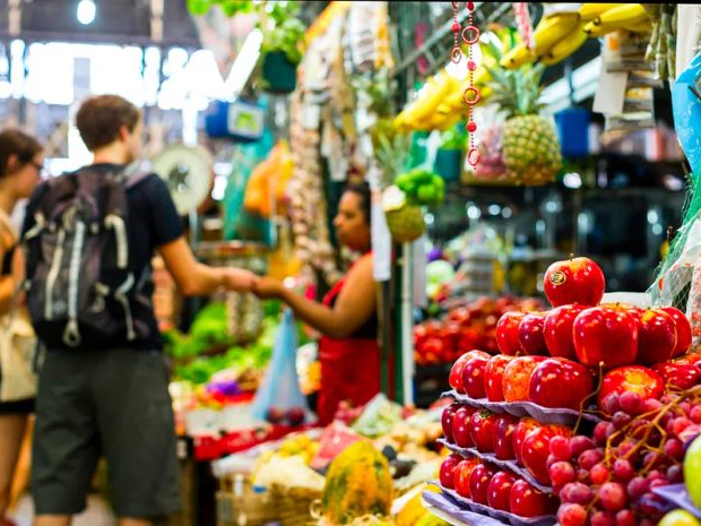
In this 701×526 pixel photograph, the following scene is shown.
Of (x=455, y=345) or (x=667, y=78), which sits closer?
(x=667, y=78)

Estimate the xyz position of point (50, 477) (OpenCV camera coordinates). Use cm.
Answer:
(-103, 74, 334)

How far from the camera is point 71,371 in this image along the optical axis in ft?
10.9

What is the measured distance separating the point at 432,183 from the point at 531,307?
204 centimetres

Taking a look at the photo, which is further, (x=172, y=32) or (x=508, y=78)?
(x=172, y=32)

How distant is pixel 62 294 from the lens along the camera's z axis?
128 inches

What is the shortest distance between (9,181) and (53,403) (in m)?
1.27

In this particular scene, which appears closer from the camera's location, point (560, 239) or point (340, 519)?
point (340, 519)

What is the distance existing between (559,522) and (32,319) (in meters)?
2.40

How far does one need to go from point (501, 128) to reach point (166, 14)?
551 inches

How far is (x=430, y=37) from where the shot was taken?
13.7 feet

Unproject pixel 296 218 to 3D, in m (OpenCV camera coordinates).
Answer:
(-0.34, -0.28, 6.05)

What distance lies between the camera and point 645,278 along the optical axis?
10.1 meters

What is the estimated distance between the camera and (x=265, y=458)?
3.84 metres

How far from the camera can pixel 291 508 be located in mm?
3279

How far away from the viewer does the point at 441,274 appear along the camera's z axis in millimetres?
7720

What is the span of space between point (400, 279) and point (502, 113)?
2.90ft

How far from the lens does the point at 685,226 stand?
2133 mm

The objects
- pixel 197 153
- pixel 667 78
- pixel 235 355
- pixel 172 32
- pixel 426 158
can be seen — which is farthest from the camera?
pixel 172 32

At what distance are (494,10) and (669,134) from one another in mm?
4712

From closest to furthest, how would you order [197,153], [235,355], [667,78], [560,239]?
[667,78], [197,153], [235,355], [560,239]

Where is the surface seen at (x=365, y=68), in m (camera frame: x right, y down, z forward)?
(0.07, -0.87, 4.31)

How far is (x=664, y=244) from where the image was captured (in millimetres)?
9948
